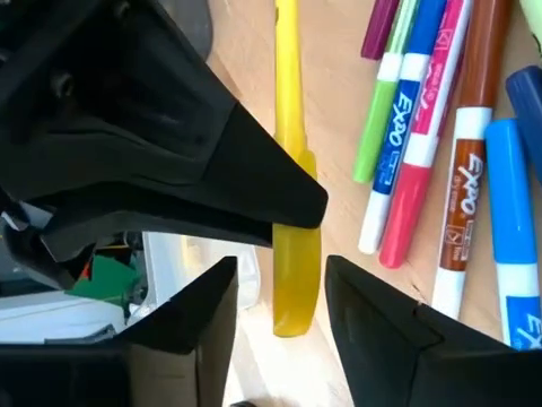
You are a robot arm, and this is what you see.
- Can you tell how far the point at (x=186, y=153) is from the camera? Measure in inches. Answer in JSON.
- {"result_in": 3.4}
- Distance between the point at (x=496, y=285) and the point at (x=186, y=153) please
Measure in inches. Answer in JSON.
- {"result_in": 4.5}
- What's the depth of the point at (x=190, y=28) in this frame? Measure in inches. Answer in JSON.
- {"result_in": 13.7}
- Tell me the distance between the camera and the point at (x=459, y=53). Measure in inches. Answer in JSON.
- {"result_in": 5.5}
